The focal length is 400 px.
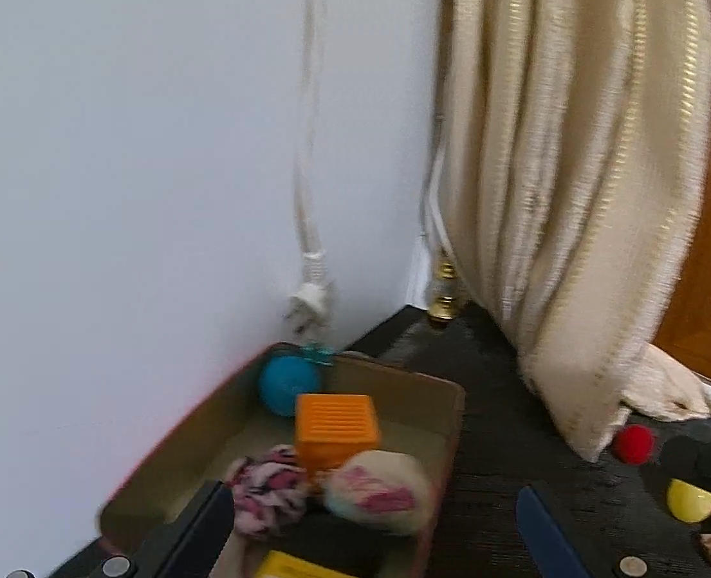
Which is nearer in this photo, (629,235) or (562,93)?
(629,235)

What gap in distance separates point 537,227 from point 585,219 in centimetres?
5.6

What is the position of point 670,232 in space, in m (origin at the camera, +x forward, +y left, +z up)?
(0.251, -0.256, 0.063)

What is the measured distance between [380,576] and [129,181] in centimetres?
28.0

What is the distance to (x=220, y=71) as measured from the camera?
227mm

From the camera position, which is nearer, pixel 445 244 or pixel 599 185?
pixel 599 185

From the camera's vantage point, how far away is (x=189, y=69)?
20.6 cm

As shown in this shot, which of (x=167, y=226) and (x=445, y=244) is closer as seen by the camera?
(x=167, y=226)

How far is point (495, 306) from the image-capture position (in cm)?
46.1

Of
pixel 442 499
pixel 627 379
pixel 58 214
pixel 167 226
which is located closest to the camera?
pixel 58 214

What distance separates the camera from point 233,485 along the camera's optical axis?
207mm

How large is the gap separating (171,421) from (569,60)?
0.490m

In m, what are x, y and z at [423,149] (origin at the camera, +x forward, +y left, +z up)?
(0.541, -0.094, 0.204)

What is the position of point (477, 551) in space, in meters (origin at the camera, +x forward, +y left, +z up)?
(0.217, -0.084, -0.176)

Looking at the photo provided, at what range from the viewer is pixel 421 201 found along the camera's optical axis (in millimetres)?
579

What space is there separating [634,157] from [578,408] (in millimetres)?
243

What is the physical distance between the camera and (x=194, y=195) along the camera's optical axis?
0.243 metres

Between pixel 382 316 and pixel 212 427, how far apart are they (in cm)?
33.0

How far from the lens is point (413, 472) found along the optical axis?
0.211 metres

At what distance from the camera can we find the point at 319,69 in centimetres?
30.7

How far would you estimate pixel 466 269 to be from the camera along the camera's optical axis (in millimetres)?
527

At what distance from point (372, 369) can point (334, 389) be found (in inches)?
1.72

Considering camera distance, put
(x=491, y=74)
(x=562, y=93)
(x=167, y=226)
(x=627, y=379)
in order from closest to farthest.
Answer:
(x=167, y=226), (x=627, y=379), (x=562, y=93), (x=491, y=74)
